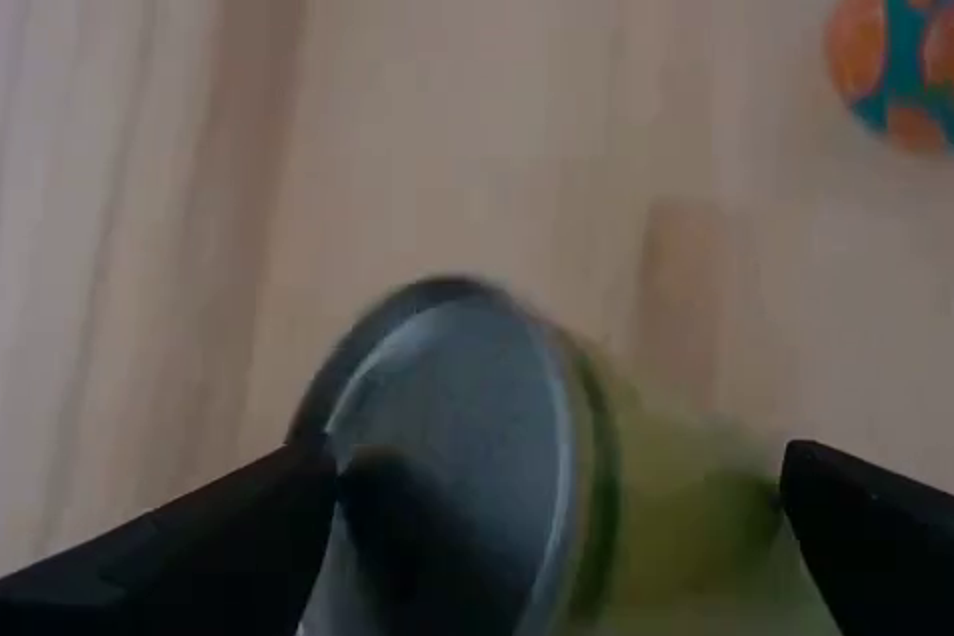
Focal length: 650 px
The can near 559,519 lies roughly 19mm from the fingertips.
